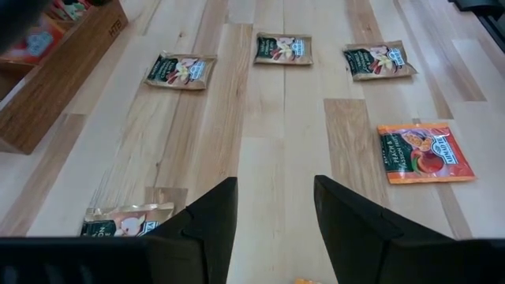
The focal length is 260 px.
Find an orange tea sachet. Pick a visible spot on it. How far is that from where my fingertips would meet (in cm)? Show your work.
Where the fingertips would meet: at (277, 189), depth: about 11.0 cm
Orange tea sachet: at (423, 157), depth: about 23.7 cm
Forward = object depth - fingertip depth = 23.7 - 11.0 = 12.7 cm
Right of the fingertips: about 14.8 cm
Down from the fingertips: about -0.7 cm
Straight-line distance = sqrt(forward^2 + right^2 + down^2) = sqrt(12.7^2 + 14.8^2 + (-0.7)^2) = 19.5 cm
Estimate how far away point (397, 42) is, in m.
0.326
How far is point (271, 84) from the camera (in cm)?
30.2
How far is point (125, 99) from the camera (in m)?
0.297
